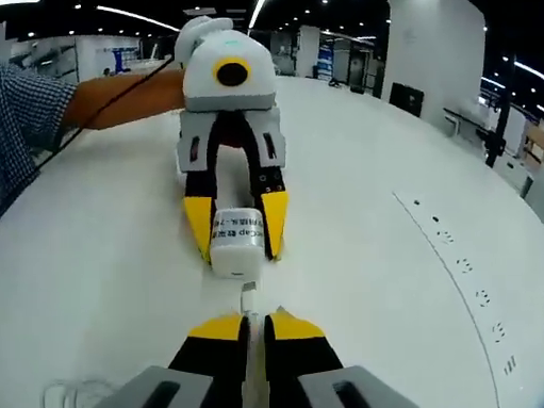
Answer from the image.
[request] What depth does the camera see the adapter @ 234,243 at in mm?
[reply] 138 mm
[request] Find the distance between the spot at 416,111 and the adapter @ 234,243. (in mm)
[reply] 2788 mm
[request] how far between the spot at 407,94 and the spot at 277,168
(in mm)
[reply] 2807 mm
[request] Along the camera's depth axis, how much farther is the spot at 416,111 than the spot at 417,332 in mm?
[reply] 1925 mm
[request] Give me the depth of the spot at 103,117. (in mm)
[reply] 254 mm
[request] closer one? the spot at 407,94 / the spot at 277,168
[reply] the spot at 277,168
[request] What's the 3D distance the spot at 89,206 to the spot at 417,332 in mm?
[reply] 346 mm
